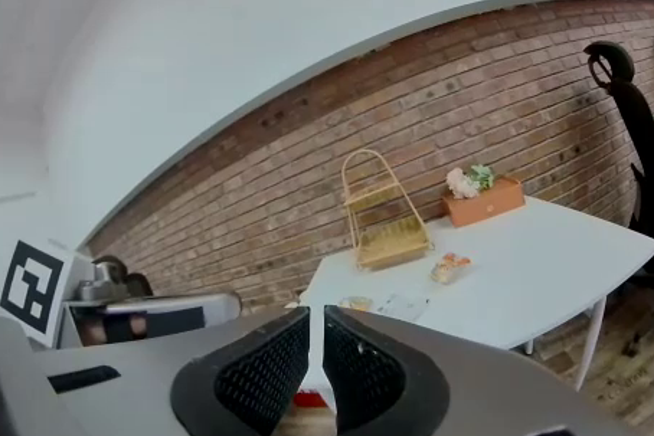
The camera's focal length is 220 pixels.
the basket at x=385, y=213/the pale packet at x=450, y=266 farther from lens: The basket.
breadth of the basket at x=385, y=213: 25 centimetres.
